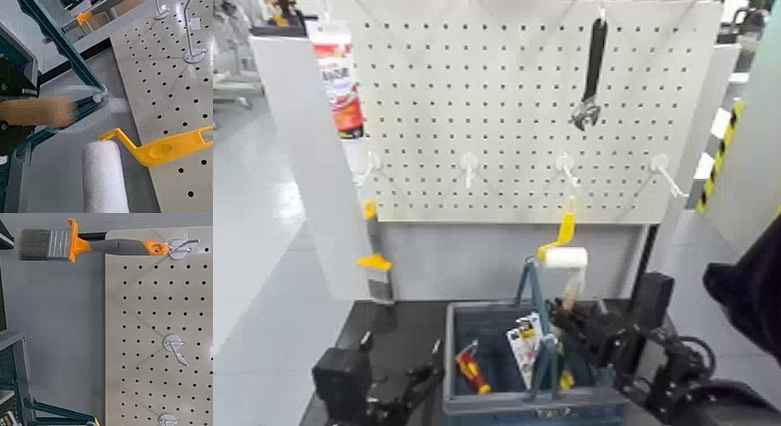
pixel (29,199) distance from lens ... 370 mm
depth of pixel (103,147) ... 203 mm
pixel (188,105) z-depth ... 278 mm
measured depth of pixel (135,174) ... 295 mm
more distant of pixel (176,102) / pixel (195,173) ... pixel (176,102)
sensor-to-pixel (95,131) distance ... 384 mm
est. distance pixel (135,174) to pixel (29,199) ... 217 mm
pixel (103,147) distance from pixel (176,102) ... 150 mm
